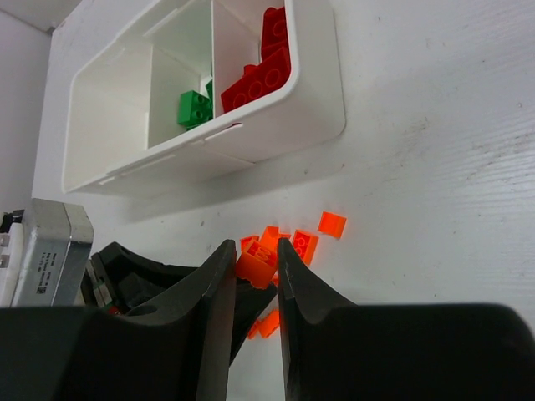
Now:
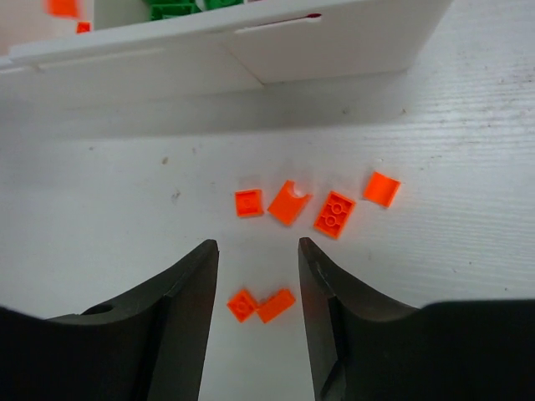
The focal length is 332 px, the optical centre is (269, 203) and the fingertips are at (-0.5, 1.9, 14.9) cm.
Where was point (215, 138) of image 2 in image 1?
[230, 203]
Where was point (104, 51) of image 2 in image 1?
[147, 159]
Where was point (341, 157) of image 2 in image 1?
[306, 205]
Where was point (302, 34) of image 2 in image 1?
[243, 133]
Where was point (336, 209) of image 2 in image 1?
[300, 242]
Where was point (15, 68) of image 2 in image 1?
[110, 177]
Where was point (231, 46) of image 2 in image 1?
[210, 146]
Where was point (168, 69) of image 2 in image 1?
[187, 164]
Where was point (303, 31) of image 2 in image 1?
[241, 131]
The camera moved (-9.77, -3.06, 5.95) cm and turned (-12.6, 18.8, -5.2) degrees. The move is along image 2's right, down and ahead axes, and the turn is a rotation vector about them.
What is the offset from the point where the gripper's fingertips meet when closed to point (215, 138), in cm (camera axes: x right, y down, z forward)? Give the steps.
In image 1: (230, 203)
Lens distortion: small
Without the rotation = (230, 203) rotated by (12.6, -18.8, 5.2) degrees = (111, 115)
Disparity in x = 111 - 215 = -104 px
Pixels from centre = 111 - 269 = -158 px
Depth = (focal length * move right - pixels from centre * move ahead) / disparity = (332 * (-9.77) - (-158) * 5.95) / (-104) = (-3243.64 - (-940.1)) / (-104) = -2303.54 / (-104) = 22.1 cm
Right of the camera = (x - centre x) * depth / focal length = (215 - 269) * 22.1 / 332 = -3.6 cm
Down from the camera = (y - centre y) * depth / focal length = (138 - 203) * 22.1 / 332 = -4.3 cm
Offset = (right, down, depth) - fingertips = (-3.6, -4.3, 22.1) - (-0.5, 1.9, 14.9) = (-3.1, -6.2, 7.2) cm
Between the fingers? no
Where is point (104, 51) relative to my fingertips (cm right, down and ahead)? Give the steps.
In image 1: (147, 159)
Lens distortion: small
Without the rotation = (147, 159) rotated by (12.6, -18.8, 5.2) degrees = (-5, 42)
Disparity in x = -5 - 104 = -109 px
Pixels from centre = -5 - 269 = -274 px
Depth = (focal length * move right - pixels from centre * move ahead) / disparity = (332 * (-9.77) - (-274) * 5.95) / (-109) = (-3243.64 - (-1630.3)) / (-109) = -1613.34 / (-109) = 14.8 cm
Right of the camera = (x - centre x) * depth / focal length = (104 - 269) * 14.8 / 332 = -7.4 cm
Down from the camera = (y - centre y) * depth / focal length = (51 - 203) * 14.8 / 332 = -6.8 cm
Offset = (right, down, depth) - fingertips = (-7.4, -6.8, 14.8) - (-0.5, 1.9, 14.9) = (-6.9, -8.7, -0.1) cm
Between the fingers? no
